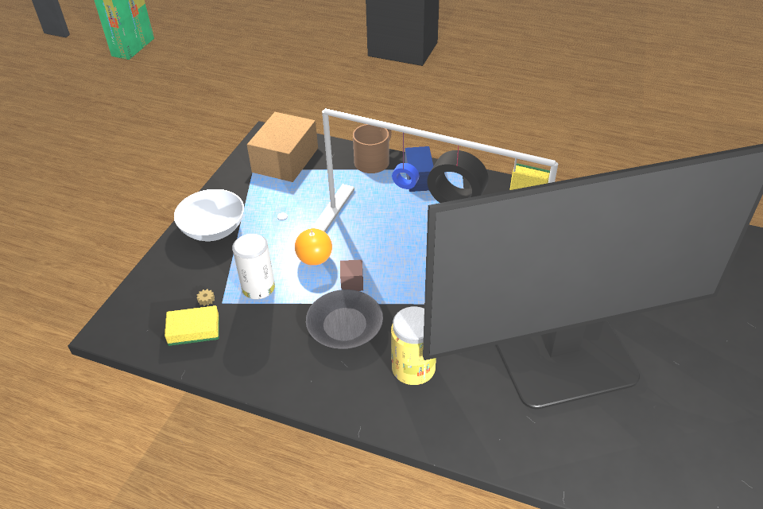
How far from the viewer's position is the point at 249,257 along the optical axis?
1.347 metres

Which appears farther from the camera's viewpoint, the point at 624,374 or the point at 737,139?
the point at 737,139

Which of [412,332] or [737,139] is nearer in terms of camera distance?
[412,332]

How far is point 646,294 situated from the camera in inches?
48.43

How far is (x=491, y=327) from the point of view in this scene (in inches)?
46.61

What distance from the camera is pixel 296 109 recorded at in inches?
119.78

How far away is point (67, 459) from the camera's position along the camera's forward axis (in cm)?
191.1

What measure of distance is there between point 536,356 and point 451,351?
0.196 metres

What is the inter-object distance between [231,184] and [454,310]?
0.762 m

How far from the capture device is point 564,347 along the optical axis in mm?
1297

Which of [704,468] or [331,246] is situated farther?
[331,246]

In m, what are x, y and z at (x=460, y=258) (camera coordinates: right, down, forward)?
(0.114, 0.006, 1.051)

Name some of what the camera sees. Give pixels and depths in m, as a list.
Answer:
- sponge (191, 325): 1.351 m

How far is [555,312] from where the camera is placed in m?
1.200

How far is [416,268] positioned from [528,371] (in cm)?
32.4

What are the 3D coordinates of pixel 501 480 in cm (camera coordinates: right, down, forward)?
(18.9, 35.7, 115.3)

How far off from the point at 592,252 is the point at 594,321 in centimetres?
18.1

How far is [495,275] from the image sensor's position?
3.597 ft
